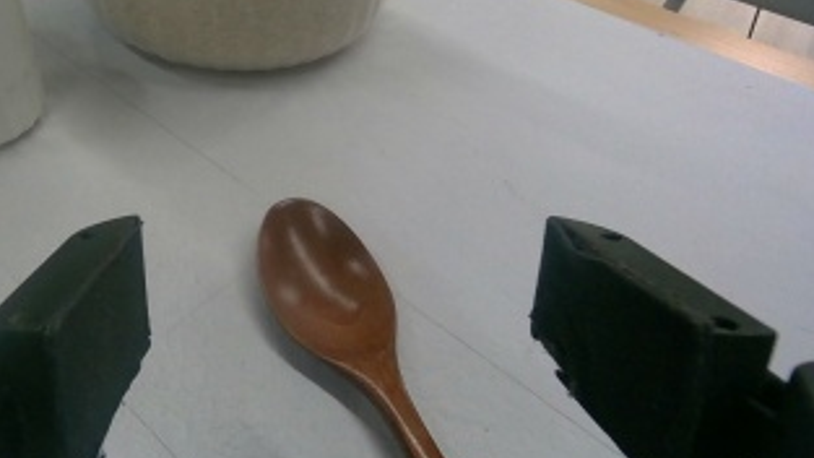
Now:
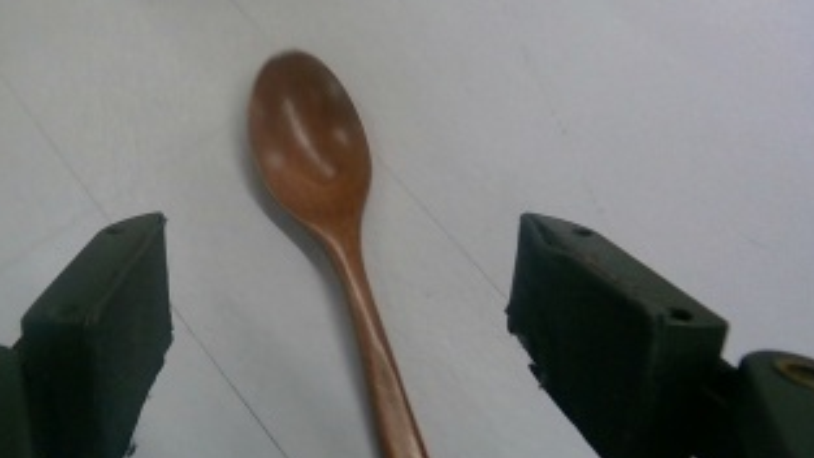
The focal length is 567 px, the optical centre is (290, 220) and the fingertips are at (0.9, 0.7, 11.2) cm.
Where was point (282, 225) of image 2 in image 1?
[310, 373]
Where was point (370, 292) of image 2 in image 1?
[426, 432]
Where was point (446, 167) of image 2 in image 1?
[467, 294]
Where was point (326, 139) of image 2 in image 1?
[341, 272]
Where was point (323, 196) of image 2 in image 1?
[350, 336]
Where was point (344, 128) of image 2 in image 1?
[358, 260]
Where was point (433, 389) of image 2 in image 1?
out of view
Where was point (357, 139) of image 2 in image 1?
[373, 270]
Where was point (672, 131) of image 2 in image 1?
[672, 236]
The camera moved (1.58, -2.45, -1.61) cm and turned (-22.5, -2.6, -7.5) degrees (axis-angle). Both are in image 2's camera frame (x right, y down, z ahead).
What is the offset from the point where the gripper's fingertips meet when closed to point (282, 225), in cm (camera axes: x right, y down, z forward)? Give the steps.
Match in image 1: (310, 373)
Lens distortion: small
Corrected for the turn = (310, 373) rotated by (22.5, 2.6, 7.5) degrees = (330, 150)
Parallax in y = 150 - 225 = -75 px
Pixels from centre = 150 - 220 = -70 px
Depth = (focal length × move down - pixels from centre × move ahead) / parallax = (567 × (-2.45) - (-70) × (-1.61)) / (-75) = (-1389.15 - 112.7) / (-75) = -1501.85 / (-75) = 20.0 cm
Right of the camera = (x - centre x) × depth / focal length = (282 - 290) × 20.0 / 567 = -0.3 cm
Down from the camera = (y - centre y) × depth / focal length = (225 - 220) × 20.0 / 567 = 0.2 cm
Offset = (right, down, depth) - fingertips = (-0.3, 0.2, 20.0) - (0.9, 0.7, 11.2) = (-1.2, -0.5, 8.8) cm
Between the fingers? no
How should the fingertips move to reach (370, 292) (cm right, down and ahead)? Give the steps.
Match in image 1: (426, 432)
Lens distortion: small
Corrected for the turn = (426, 432) rotated by (22.5, 2.6, 7.5) degrees = (430, 218)
Parallax in y = 218 - 292 = -74 px
Pixels from centre = 218 - 220 = -2 px
Depth = (focal length × move down - pixels from centre × move ahead) / parallax = (567 × (-2.45) - (-2) × (-1.61)) / (-74) = (-1389.15 - 3.22) / (-74) = -1392.37 / (-74) = 18.8 cm
Right of the camera = (x - centre x) × depth / focal length = (370 - 290) × 18.8 / 567 = 2.7 cm
Down from the camera = (y - centre y) × depth / focal length = (292 - 220) × 18.8 / 567 = 2.4 cm
Offset = (right, down, depth) - fingertips = (2.7, 2.4, 18.8) - (0.9, 0.7, 11.2) = (1.8, 1.7, 7.6) cm
Between the fingers? no
